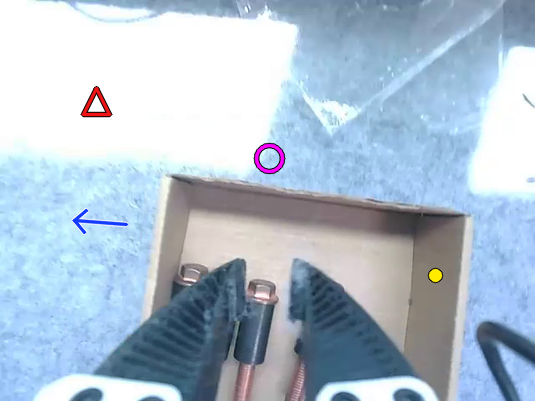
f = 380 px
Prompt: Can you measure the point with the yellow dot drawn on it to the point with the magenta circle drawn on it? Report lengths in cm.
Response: Straight line: 11.4 centimeters.

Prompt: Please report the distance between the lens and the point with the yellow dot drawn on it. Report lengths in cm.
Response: Roughly 20.6 centimeters from the viewpoint.

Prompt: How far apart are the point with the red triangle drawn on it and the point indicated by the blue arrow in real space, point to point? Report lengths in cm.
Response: Best guess: 7.0 centimeters.

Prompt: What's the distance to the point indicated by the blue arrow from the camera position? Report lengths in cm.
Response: Maybe 21.9 centimeters.

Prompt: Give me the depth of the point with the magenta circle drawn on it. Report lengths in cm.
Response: Somewhere near 22.7 centimeters.

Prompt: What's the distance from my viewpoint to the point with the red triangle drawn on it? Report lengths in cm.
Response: The depth is 22.0 centimeters.

